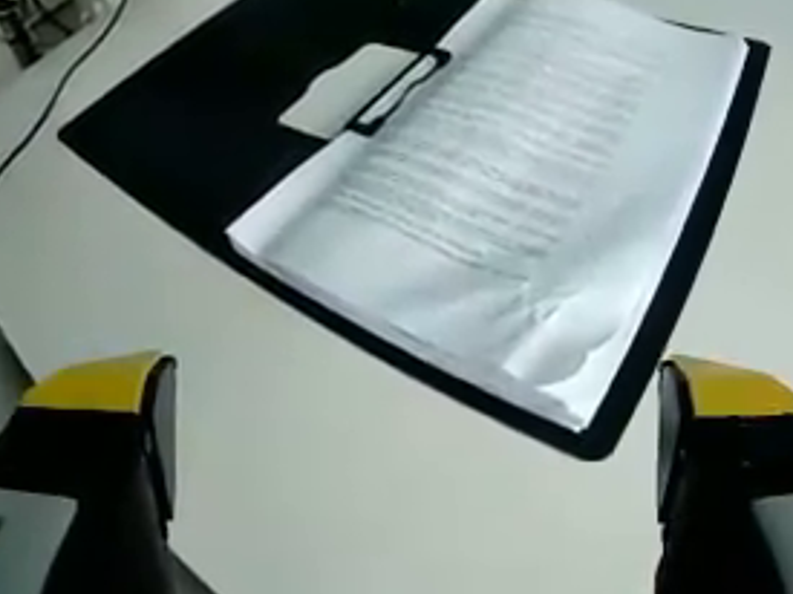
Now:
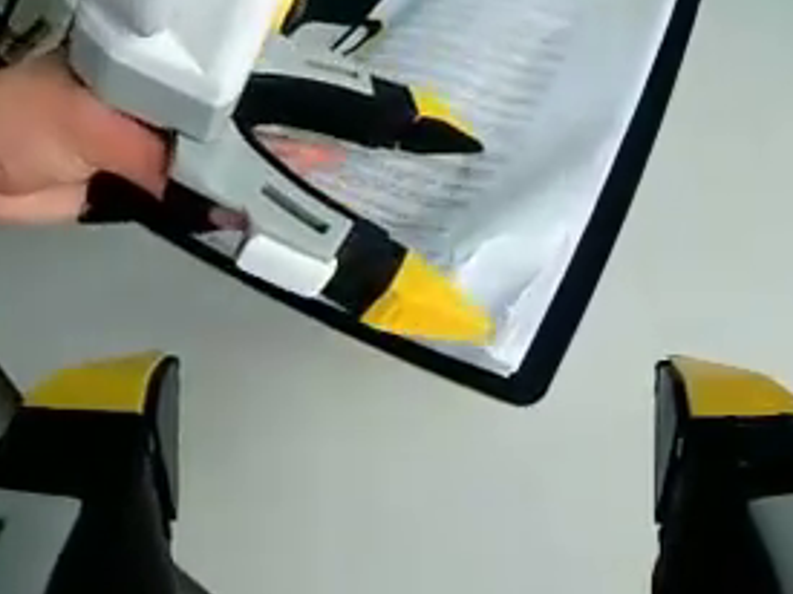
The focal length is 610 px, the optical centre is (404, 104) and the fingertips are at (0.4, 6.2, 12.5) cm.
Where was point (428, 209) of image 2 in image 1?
[501, 250]
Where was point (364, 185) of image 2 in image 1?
[433, 219]
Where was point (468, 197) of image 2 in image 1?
[544, 245]
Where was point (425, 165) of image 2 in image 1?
[497, 204]
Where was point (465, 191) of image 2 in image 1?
[540, 238]
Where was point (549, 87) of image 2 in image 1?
[622, 136]
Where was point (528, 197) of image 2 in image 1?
[605, 252]
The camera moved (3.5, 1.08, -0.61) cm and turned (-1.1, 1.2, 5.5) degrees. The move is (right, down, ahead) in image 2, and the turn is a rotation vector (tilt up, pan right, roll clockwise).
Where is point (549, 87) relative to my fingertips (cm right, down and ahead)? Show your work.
In image 1: (622, 136)
Lens distortion: too large to triangulate
Depth by eye ≈ 33.9 cm
Right of the camera ≈ 8.2 cm
Down from the camera ≈ -1.0 cm
From the fingertips = (right, down, depth) - fingertips = (8.2, -1.0, 33.9) - (0.4, 6.2, 12.5) = (7.8, -7.2, 21.4) cm
Between the fingers? no
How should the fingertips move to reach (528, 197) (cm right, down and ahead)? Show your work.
In image 1: (605, 252)
Lens distortion: too large to triangulate
Depth by eye ≈ 27.6 cm
Right of the camera = (x - centre x) · depth / focal length = (528 - 404) · 27.6 / 610 = 5.6 cm
Down from the camera = (y - centre y) · depth / focal length = (197 - 104) · 27.6 / 610 = 4.2 cm
From the fingertips = (right, down, depth) - fingertips = (5.6, 4.2, 27.6) - (0.4, 6.2, 12.5) = (5.2, -2.0, 15.1) cm
Between the fingers? no
